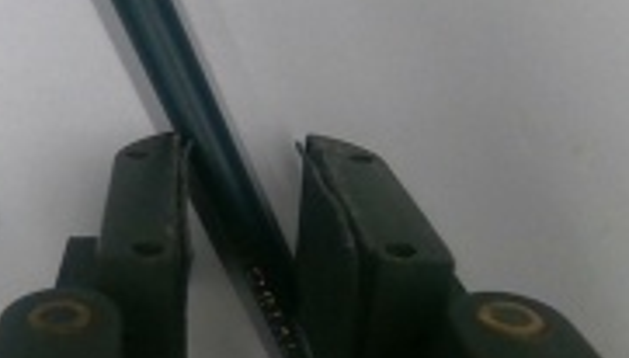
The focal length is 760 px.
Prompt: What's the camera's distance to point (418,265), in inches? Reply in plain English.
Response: Along the camera's viewing axis, point (418,265) is 2.7 inches out.

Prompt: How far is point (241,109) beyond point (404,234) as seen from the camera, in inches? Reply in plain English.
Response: The front-to-back separation from point (404,234) back to point (241,109) is 1.3 inches.

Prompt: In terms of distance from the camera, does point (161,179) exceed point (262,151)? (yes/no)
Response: No

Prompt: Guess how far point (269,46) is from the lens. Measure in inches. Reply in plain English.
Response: Point (269,46) appears at a camera distance of 4.2 inches.

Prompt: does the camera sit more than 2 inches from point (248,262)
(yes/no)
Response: Yes

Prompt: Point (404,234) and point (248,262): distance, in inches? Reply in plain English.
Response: Straight-line distance, point (404,234) to point (248,262): 1.3 inches.

